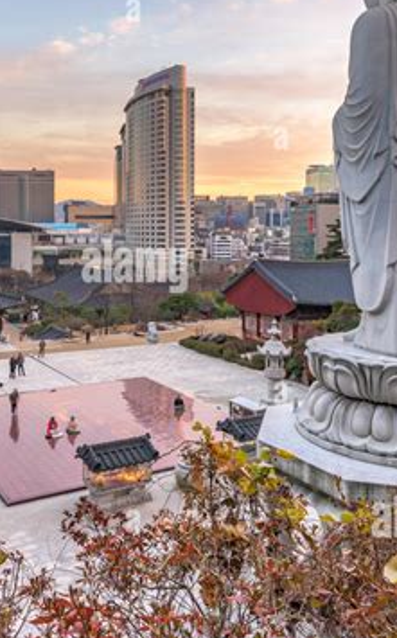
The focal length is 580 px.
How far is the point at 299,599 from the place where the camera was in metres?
2.12

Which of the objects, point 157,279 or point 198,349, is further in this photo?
point 157,279

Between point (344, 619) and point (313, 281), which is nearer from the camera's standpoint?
point (344, 619)

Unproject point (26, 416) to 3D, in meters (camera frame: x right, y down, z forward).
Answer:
(-4.67, 2.61, 15.15)

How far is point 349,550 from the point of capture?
2413 mm

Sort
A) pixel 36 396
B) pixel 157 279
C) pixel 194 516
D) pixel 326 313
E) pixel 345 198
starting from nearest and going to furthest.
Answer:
pixel 194 516 → pixel 345 198 → pixel 36 396 → pixel 326 313 → pixel 157 279

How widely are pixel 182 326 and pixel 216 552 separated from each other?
1124 inches

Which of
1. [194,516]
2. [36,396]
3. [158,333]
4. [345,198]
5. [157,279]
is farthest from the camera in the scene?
[157,279]

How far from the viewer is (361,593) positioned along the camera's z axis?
2.12m

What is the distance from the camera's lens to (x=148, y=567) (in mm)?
2494

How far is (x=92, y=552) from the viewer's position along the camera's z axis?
261cm

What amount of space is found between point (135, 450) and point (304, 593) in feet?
27.9

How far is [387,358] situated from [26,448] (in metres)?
9.14

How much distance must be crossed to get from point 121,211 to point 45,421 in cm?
6276

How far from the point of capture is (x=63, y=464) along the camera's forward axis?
11.8 m

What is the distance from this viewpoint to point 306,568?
228cm

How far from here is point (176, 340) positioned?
27.0 m

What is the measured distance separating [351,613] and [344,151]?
226 inches

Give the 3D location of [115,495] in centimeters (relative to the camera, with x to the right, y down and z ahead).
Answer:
(-146, 304, 992)

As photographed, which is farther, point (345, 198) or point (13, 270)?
point (13, 270)

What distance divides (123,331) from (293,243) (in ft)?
152

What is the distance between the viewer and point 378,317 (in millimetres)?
6435

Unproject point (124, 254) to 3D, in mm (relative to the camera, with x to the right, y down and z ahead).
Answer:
(-4955, -4248, 37669)
